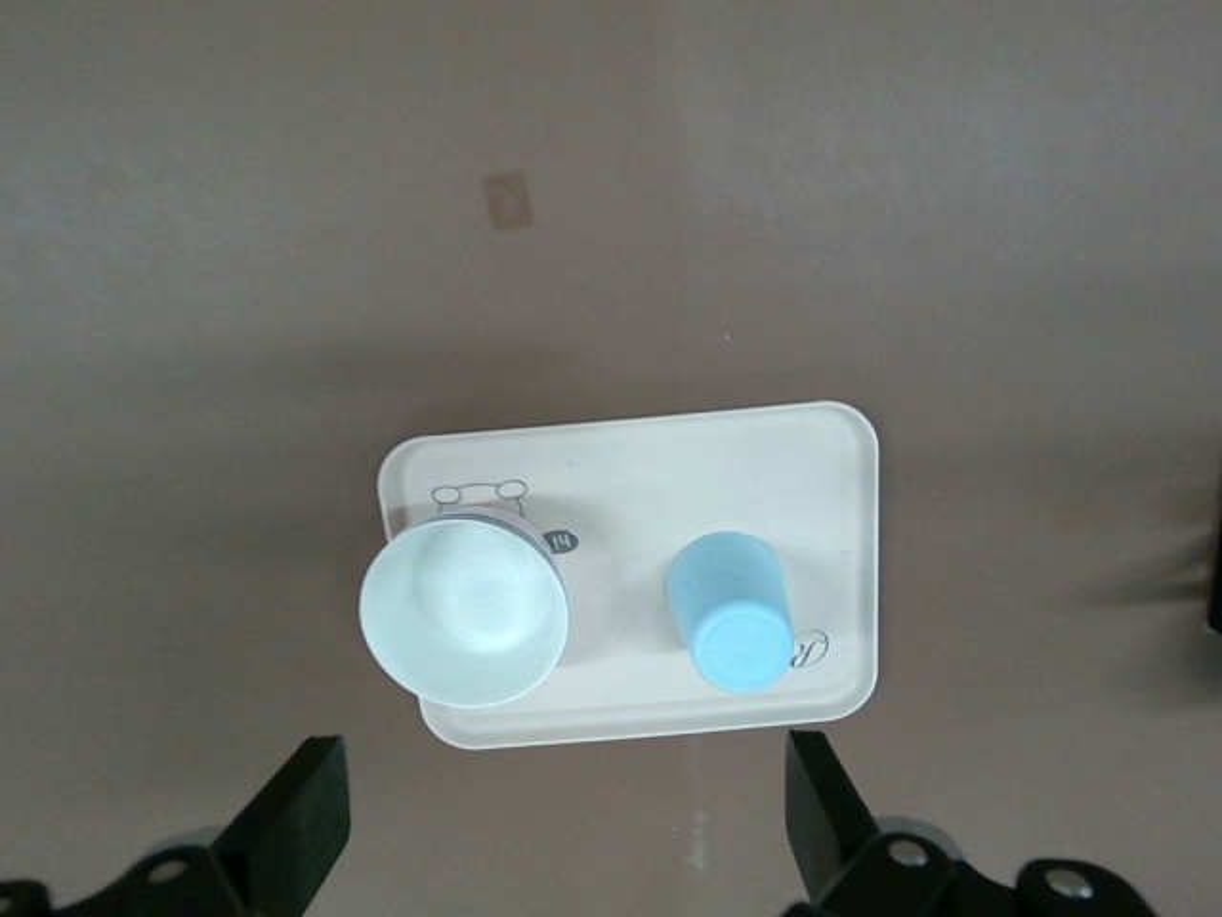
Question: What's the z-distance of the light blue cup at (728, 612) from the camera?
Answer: about 39.7 centimeters

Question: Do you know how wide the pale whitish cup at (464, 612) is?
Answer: about 11.9 centimeters

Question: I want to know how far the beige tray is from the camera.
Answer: about 45.8 centimeters

